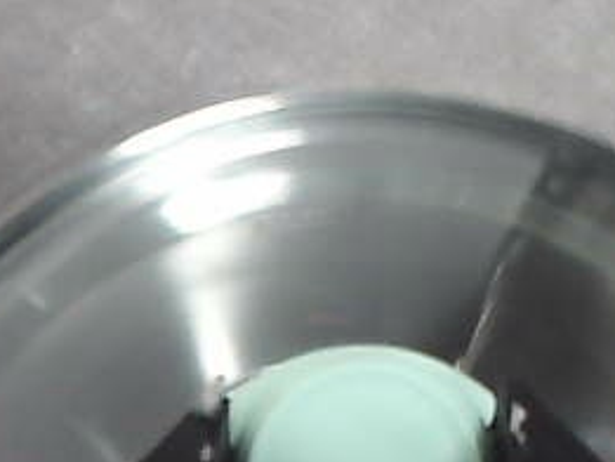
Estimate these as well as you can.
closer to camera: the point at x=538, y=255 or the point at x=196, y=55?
point at x=538, y=255
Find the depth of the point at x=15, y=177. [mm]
357
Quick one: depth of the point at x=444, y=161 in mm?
177
